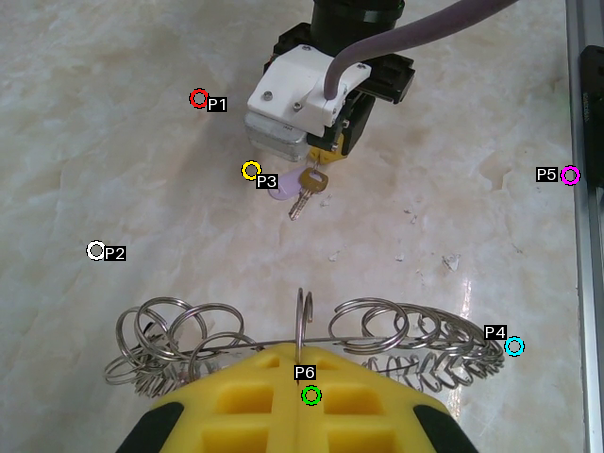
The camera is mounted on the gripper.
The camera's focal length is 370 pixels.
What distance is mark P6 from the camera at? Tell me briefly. 7cm.
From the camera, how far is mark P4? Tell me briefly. It's 27cm away.
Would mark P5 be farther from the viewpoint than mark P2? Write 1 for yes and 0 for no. 1
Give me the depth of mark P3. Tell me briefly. It's roughly 34cm from the lens.
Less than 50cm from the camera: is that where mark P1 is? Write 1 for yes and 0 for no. 1
